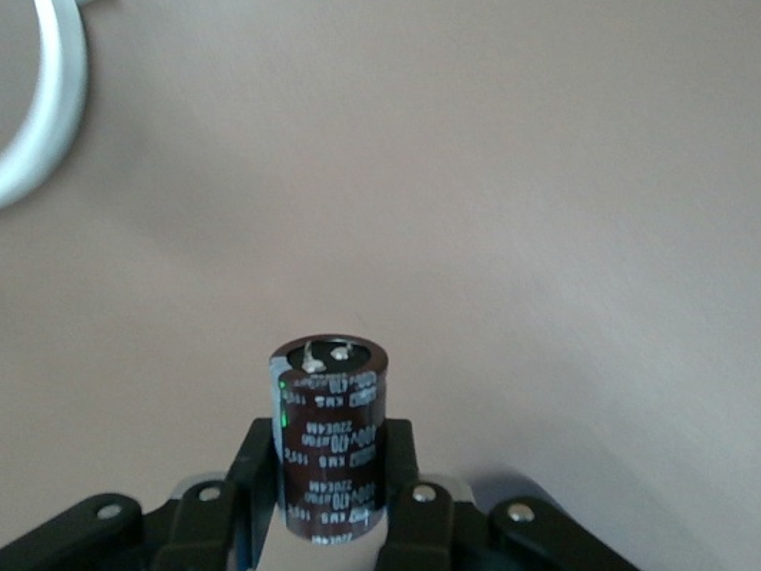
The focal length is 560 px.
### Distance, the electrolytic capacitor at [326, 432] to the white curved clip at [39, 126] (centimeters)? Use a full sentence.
The straight-line distance between the electrolytic capacitor and the white curved clip is 22.1 centimetres.

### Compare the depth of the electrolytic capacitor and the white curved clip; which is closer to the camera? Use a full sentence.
Between the electrolytic capacitor and the white curved clip, the one closer to the camera is the electrolytic capacitor.

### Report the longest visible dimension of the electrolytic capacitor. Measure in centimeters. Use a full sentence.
The physical length of the electrolytic capacitor comes to roughly 5.3 centimetres.

